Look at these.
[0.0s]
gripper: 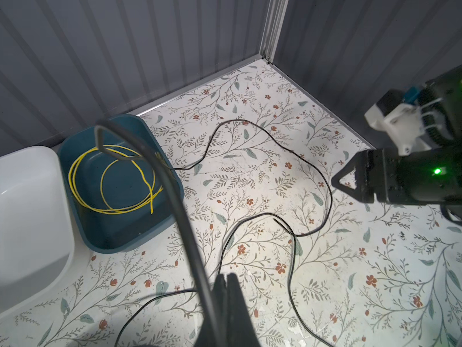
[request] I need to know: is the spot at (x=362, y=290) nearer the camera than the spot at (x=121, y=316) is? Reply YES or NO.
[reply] NO.
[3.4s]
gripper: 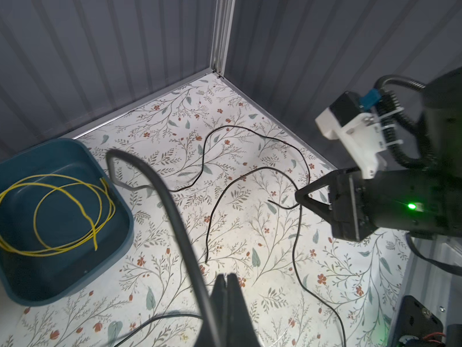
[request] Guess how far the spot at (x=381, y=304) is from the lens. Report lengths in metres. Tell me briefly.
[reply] The spot at (x=381, y=304) sits 0.385 meters from the camera.
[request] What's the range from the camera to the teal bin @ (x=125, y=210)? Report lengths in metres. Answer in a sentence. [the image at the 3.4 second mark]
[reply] Measured from the camera, the teal bin @ (x=125, y=210) is 0.341 meters away.
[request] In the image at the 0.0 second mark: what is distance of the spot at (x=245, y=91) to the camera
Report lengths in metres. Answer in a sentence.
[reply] The spot at (x=245, y=91) lies at roughly 0.558 meters from the camera.
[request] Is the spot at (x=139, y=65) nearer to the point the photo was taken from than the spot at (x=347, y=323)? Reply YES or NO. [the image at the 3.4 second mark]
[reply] NO.
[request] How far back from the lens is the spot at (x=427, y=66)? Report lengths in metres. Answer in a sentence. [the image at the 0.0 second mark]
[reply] The z-distance from the camera to the spot at (x=427, y=66) is 0.399 meters.
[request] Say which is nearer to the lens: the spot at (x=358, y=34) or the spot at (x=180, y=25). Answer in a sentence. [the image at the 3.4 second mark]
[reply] Between the spot at (x=358, y=34) and the spot at (x=180, y=25), the one closer to the camera is the spot at (x=358, y=34).
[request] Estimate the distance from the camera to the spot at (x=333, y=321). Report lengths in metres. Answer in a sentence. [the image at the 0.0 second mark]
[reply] The camera sees the spot at (x=333, y=321) at a depth of 0.321 meters.
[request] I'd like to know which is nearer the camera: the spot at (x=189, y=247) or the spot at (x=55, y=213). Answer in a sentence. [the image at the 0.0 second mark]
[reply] Weighing the spot at (x=189, y=247) against the spot at (x=55, y=213) for camera distance, the nearer is the spot at (x=189, y=247).
